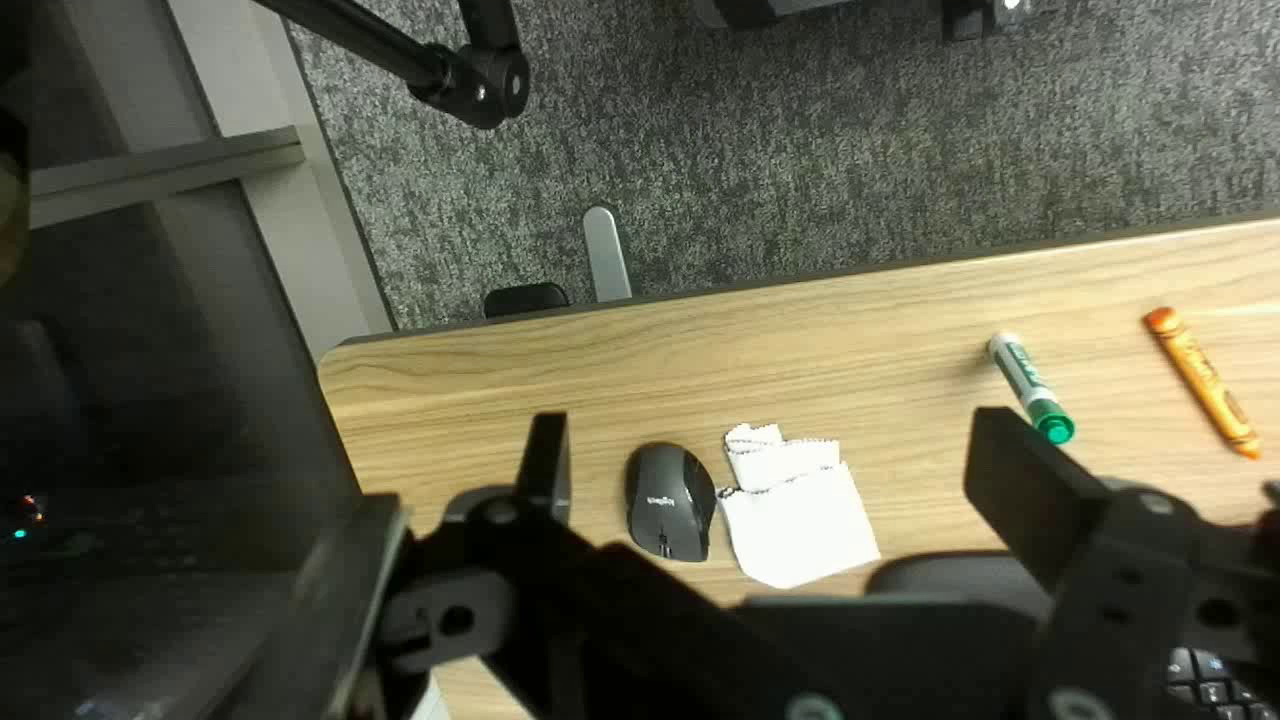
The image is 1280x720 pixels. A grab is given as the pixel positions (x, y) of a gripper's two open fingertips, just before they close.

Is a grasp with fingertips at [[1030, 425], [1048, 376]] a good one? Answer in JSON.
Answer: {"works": true}

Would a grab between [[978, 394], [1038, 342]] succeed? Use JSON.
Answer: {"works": false, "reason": "misses"}

